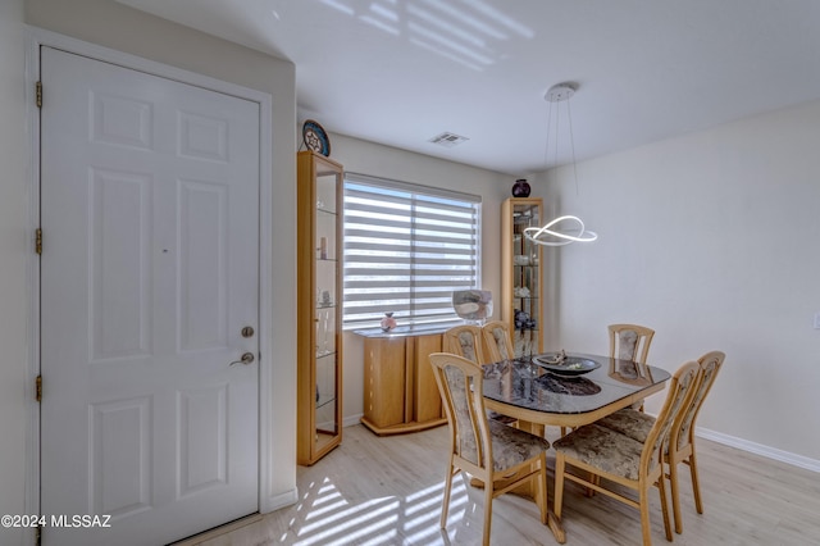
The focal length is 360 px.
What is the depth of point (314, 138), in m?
2.859
